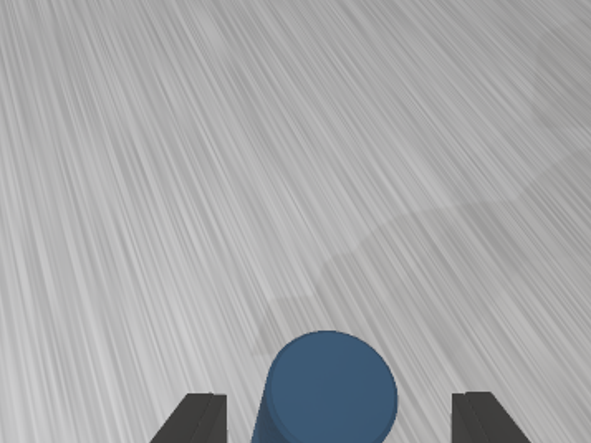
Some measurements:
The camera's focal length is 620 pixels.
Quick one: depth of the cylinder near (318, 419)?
Approximately 11.4 centimetres.

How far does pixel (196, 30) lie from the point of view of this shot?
That's 26.7 centimetres.

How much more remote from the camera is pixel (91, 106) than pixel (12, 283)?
Pixel (91, 106) is farther by 4.8 centimetres.

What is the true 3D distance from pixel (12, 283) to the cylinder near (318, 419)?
10.9 centimetres

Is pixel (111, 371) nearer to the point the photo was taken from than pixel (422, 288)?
yes

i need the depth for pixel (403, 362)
Its depth is about 18.3 centimetres.

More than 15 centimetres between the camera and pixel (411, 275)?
yes

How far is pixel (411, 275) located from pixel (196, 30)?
Best guess: 14.3 centimetres.

